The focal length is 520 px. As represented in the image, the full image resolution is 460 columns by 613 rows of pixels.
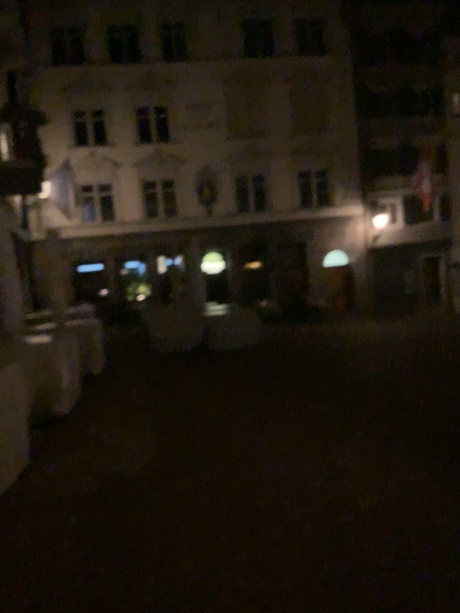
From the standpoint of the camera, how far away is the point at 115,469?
419 centimetres

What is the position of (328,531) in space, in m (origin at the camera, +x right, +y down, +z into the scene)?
(0.61, 1.42, 3.17)

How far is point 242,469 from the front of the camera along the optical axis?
4184 millimetres

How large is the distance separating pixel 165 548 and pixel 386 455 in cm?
237

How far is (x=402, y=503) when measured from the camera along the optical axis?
3.62m

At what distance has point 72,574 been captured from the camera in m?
2.73

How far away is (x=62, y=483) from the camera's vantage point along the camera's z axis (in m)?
3.94

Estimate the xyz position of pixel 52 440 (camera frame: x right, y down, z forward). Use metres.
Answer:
(-1.68, 1.34, 4.95)

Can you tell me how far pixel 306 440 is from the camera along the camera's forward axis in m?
4.91

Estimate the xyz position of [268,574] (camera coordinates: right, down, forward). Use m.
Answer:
(0.21, 1.44, 2.71)

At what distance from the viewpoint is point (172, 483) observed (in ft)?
12.8

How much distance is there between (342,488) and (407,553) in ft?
3.03

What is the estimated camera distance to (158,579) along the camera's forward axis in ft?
8.77

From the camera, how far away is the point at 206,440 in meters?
4.87
